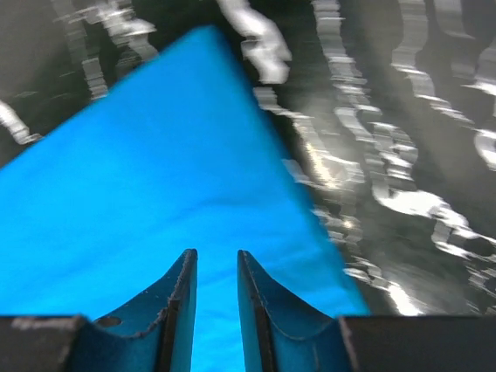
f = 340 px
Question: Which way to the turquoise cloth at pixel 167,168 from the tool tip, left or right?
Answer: left

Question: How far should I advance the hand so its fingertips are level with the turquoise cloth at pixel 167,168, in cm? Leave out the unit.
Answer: 6.7

